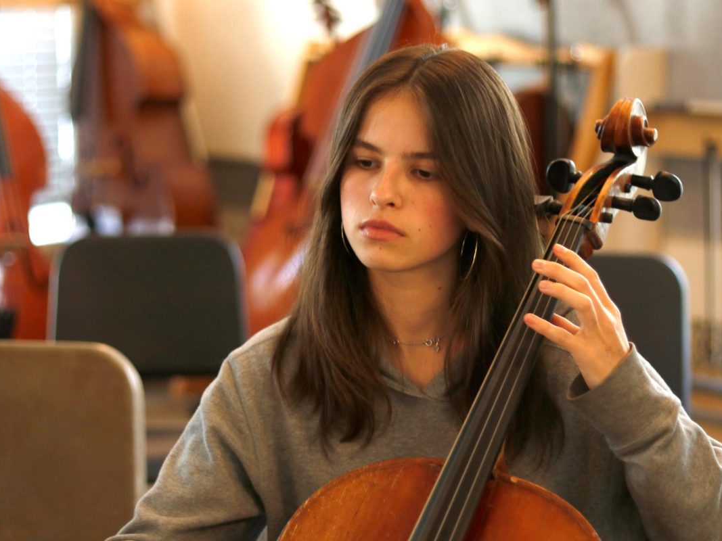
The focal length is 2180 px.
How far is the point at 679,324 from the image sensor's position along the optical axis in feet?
11.2

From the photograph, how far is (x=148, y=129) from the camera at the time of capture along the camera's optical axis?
312 inches

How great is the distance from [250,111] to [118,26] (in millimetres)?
824

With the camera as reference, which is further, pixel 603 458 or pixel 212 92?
pixel 212 92

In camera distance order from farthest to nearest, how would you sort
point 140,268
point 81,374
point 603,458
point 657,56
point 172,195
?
point 172,195, point 657,56, point 140,268, point 81,374, point 603,458

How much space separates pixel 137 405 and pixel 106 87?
5.09m

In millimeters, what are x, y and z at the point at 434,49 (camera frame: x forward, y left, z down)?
(2340, -79, -237)

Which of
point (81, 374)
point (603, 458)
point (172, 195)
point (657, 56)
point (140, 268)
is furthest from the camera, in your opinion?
point (172, 195)

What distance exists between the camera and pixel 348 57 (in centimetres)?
558

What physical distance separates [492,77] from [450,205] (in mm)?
154

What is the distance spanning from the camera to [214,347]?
14.5 ft

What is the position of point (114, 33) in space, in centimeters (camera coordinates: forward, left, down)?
(799, 90, -87)

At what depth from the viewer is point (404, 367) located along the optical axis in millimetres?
2387

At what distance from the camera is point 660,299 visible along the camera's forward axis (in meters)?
3.46

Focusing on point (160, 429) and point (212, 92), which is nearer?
point (160, 429)

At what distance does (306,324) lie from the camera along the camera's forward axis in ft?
7.91

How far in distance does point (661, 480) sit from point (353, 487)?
29 centimetres

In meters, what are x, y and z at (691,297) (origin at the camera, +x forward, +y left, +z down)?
(6.06, -0.92, 0.07)

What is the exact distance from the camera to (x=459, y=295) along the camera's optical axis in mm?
2352

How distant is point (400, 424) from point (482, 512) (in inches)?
14.8

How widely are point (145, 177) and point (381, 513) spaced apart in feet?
19.2

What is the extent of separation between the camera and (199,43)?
894cm
